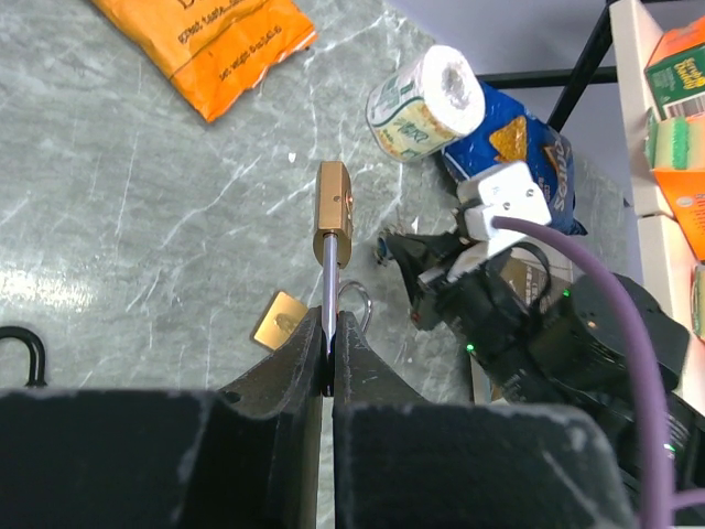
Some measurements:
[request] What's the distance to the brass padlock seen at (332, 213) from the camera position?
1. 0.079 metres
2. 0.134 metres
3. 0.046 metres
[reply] 2
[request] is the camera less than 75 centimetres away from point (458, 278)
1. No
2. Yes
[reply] 2
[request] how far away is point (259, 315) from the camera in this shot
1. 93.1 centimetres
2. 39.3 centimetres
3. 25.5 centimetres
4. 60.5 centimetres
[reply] 2
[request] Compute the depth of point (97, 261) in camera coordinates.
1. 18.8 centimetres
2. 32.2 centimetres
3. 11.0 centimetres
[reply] 2
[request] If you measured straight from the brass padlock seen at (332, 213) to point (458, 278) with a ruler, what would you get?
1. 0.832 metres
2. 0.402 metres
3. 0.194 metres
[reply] 3
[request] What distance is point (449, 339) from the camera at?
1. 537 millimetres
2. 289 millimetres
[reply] 1
